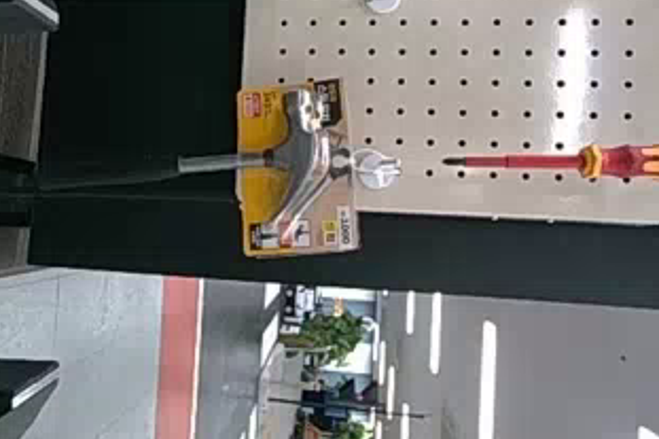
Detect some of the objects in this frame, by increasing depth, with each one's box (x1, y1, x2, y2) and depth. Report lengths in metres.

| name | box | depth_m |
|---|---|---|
| white pegboard hook | [350, 148, 403, 191] | 0.411 |
| green potted plant | [282, 310, 364, 367] | 6.314 |

